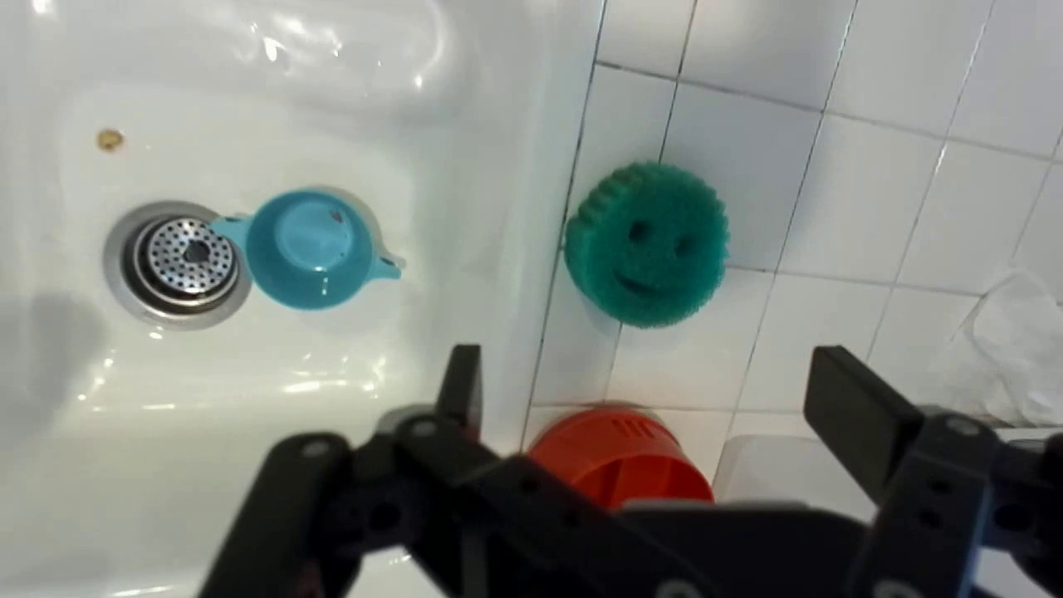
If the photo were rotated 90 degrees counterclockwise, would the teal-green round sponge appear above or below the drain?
Above
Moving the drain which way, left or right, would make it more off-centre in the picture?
Left
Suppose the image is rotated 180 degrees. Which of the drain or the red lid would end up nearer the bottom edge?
The drain
